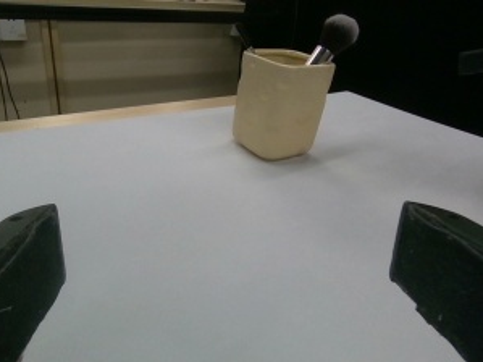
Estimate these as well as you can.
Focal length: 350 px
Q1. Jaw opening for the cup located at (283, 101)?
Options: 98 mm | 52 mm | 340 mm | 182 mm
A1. 98 mm

